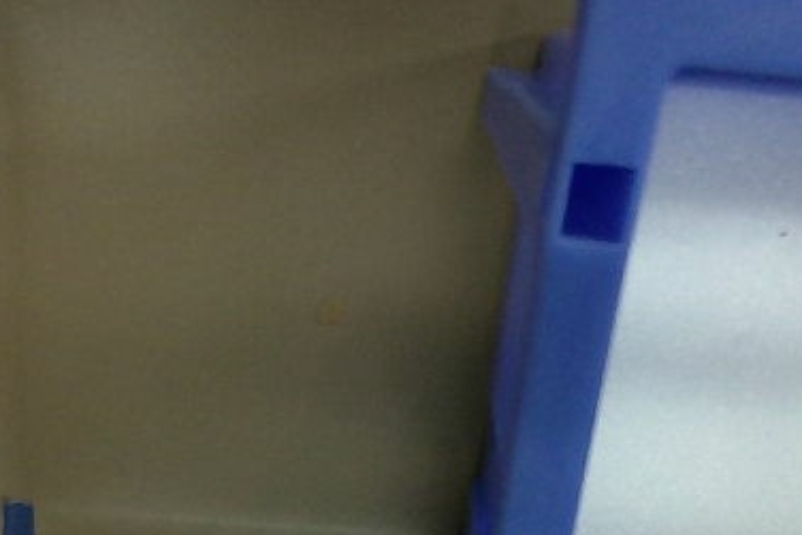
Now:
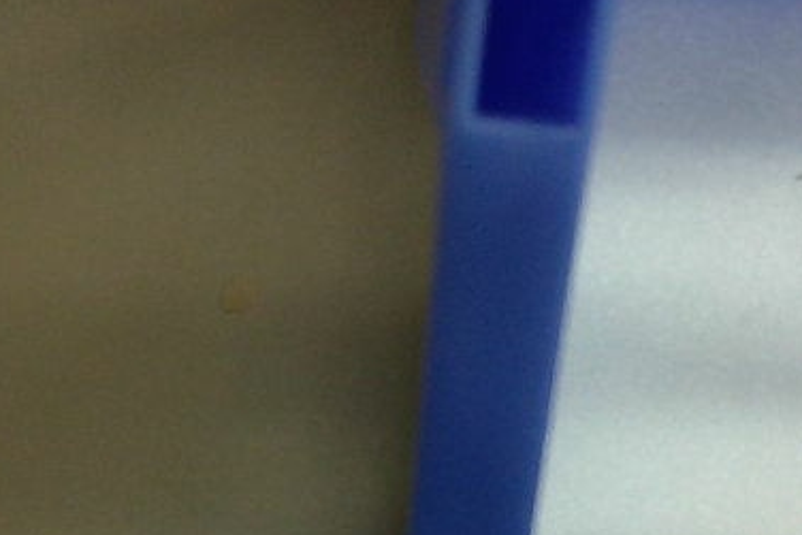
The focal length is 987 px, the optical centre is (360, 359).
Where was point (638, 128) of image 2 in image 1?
[659, 194]
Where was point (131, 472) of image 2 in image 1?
[235, 452]
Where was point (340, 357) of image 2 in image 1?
[411, 363]
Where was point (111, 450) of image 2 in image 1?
[220, 434]
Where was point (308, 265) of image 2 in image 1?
[389, 289]
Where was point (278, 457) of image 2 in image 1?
[356, 443]
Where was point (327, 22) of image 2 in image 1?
[414, 99]
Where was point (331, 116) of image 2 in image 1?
[414, 171]
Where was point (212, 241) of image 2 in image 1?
[313, 268]
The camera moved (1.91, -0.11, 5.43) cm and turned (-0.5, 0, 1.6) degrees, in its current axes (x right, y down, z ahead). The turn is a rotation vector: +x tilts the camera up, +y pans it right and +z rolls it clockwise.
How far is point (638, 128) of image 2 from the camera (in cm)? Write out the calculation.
In image 1: (659, 194)
Lens distortion: small
Without the rotation = (659, 194) rotated by (0.5, 0, -1.6) degrees = (655, 177)
Parallax in y = 177 - 128 = 49 px
Pixels from centre = 177 - 359 = -182 px
Depth = (focal length * move down - pixels from centre * move ahead) / parallax = (987 * (-0.11) - (-182) * 5.43) / 49 = (-108.57 - (-988.26)) / 49 = 879.69 / 49 = 18.0 cm
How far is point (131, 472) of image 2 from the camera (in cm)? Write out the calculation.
In image 1: (235, 452)
Lens distortion: small
Without the rotation = (235, 452) rotated by (0.5, 0, -1.6) degrees = (238, 447)
Parallax in x = 238 - 131 = 107 px
Pixels from centre = 238 - 360 = -122 px
Depth = (focal length * move right - pixels from centre * move ahead) / parallax = (987 * 1.91 - (-122) * 5.43) / 107 = (1885.17 - (-662.46)) / 107 = 2547.63 / 107 = 23.8 cm
